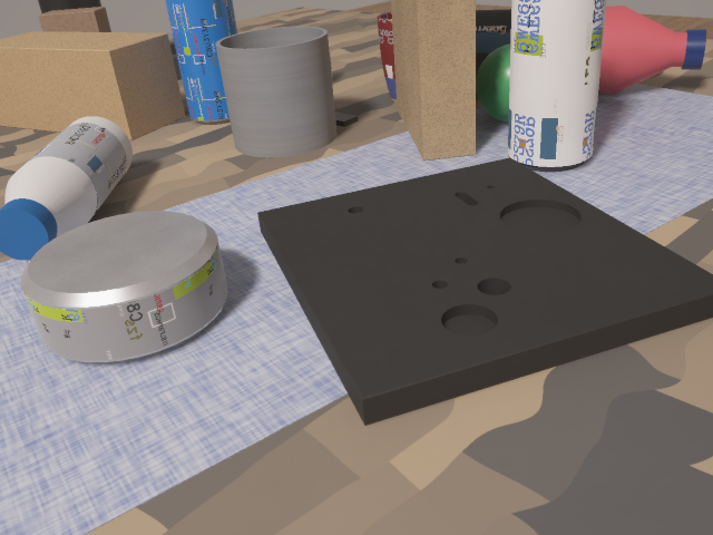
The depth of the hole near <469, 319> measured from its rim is 0.5cm.
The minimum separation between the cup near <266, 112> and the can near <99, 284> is 16.4cm.
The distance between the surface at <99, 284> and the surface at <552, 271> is 18.9cm.
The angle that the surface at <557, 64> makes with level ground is 90 degrees.
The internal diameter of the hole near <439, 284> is 0.7cm.
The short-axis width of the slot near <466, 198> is 0.6cm.
